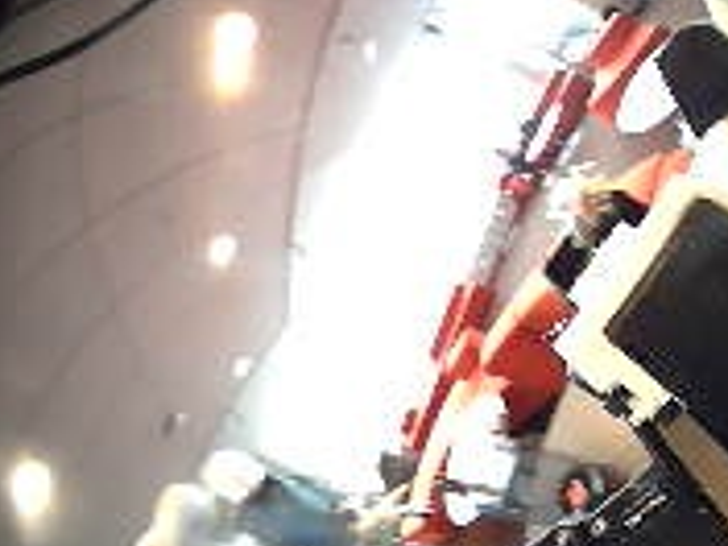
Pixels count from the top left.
**Question:** What's the z-distance of the spot at <390, 130> from the camera in m? Return JSON.
**Answer:** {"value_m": 5.25}

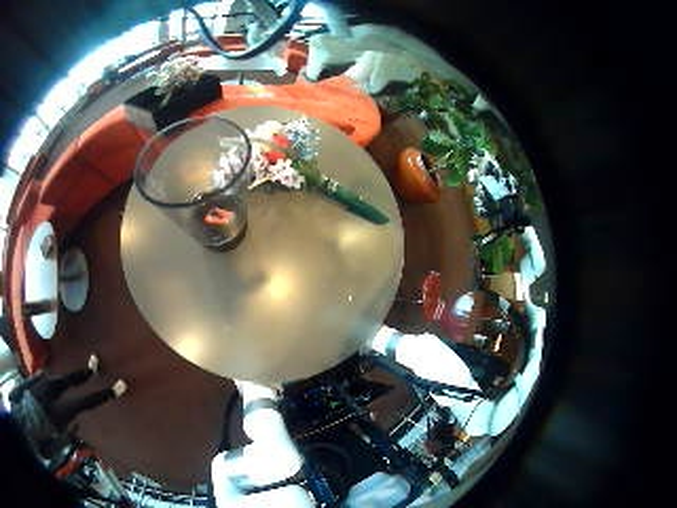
**Question:** What's the z-distance of the spot at <218, 369> from the camera in m? Return JSON.
**Answer:** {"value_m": 0.36}

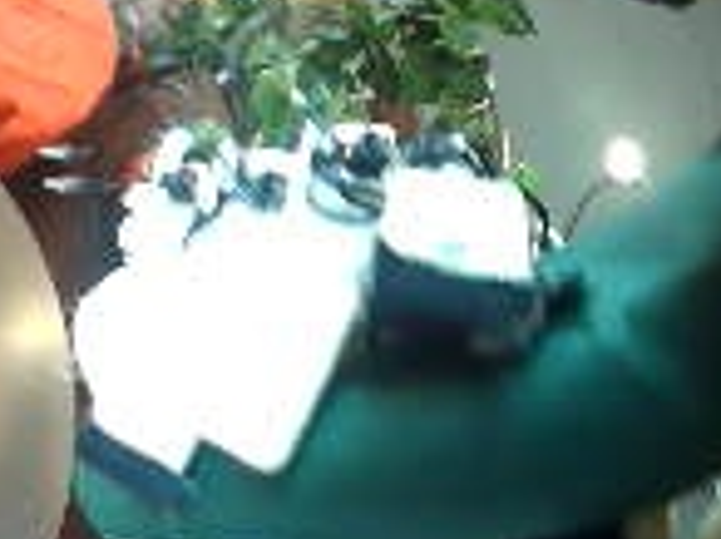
**Question:** What's the z-distance of the spot at <66, 353> from the camera in m? Return JSON.
**Answer:** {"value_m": 0.46}

